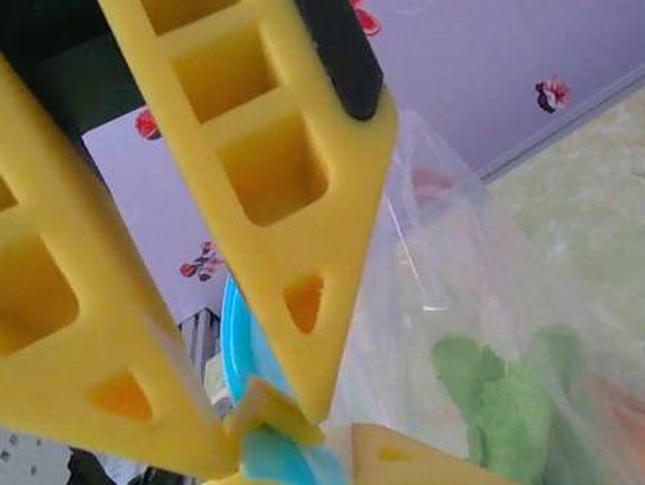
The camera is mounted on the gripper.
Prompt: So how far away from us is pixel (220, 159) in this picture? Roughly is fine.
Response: 6 centimeters

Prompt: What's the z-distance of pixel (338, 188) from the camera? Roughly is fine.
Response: 7 centimeters

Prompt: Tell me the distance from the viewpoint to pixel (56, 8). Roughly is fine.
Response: 9 centimeters

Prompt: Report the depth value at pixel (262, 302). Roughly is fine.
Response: 6 centimeters

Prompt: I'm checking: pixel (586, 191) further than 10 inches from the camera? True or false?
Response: true

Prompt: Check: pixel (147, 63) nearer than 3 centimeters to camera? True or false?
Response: false

